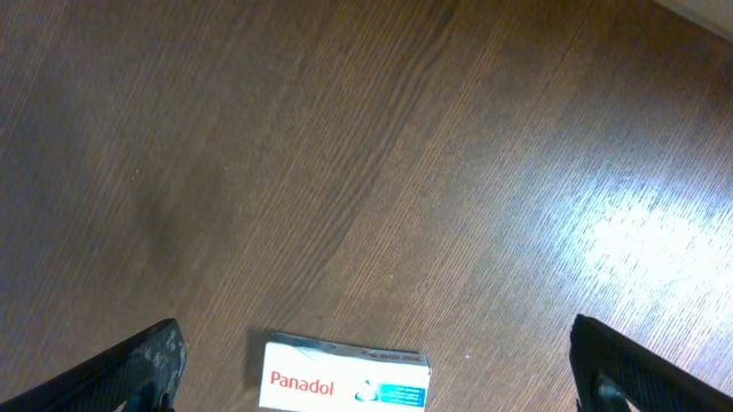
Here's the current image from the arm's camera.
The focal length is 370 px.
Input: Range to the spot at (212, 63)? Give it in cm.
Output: Somewhere near 29 cm.
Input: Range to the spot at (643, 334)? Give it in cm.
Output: Somewhere near 29 cm.
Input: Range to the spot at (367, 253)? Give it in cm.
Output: Somewhere near 29 cm.
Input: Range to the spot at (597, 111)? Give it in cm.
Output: Somewhere near 28 cm.
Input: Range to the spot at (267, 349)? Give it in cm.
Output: Somewhere near 27 cm.
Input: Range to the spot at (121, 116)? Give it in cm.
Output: Somewhere near 30 cm.
